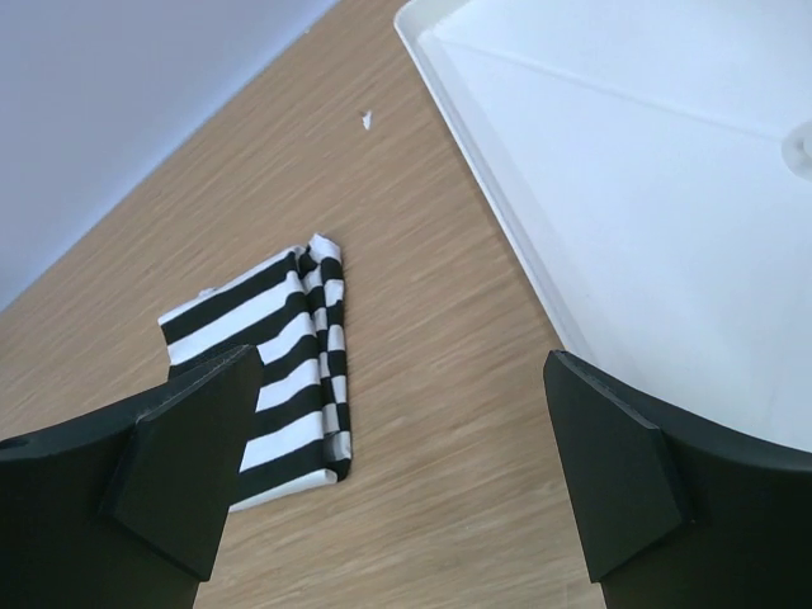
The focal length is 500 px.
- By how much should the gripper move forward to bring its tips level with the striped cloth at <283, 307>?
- 15.7 centimeters.
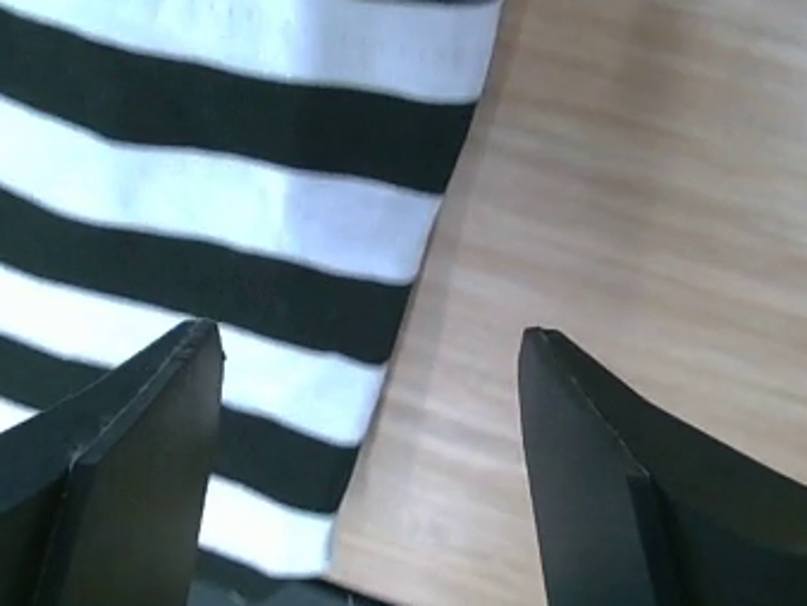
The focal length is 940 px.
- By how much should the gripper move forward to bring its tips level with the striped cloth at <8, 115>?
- 4.9 centimeters.
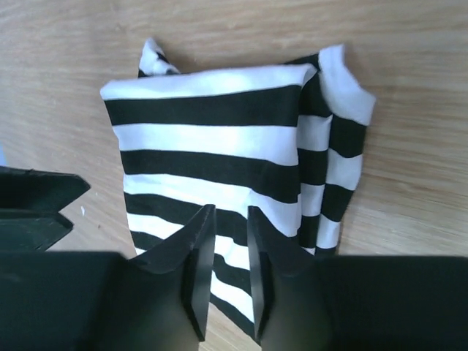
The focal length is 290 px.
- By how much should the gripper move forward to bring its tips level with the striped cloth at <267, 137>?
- 3.0 centimeters.
